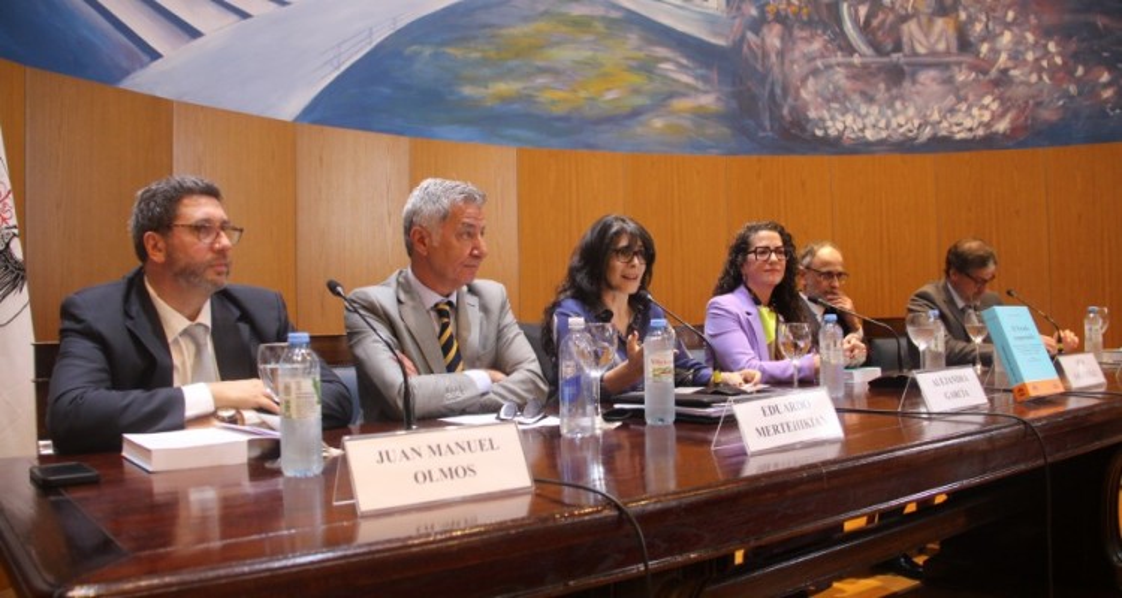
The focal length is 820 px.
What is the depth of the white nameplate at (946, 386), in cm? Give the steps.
Opposite edges: (920, 394), (983, 386)
Real size ≈ 13.4 cm
Size in the image = √((983 − 920)² + (394 − 386)²) = 64 px
Depth = focal length × real size / size in the image = 820 × 13.4 / 64 = 171.7 cm
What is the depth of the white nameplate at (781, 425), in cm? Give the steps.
Opposite edges: (738, 429), (837, 412)
Real size ≈ 15.6 cm
Size in the image = √((837 − 738)² + (429 − 412)²) = 100 px
Depth = focal length × real size / size in the image = 820 × 15.6 / 100 = 127.9 cm
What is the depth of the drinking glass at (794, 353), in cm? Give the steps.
Opposite edges: (795, 322), (795, 387)
Real size ≈ 17.4 cm
Size in the image = 387 − 322 = 65 px
Depth = focal length × real size / size in the image = 820 × 17.4 / 65 = 219.5 cm
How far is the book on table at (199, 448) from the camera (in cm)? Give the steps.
Opposite edges: (121, 454), (278, 438)
Real size ≈ 23.8 cm
Size in the image = √((278 − 121)² + (454 − 438)²) = 158 px
Depth = focal length × real size / size in the image = 820 × 23.8 / 158 = 123.5 cm
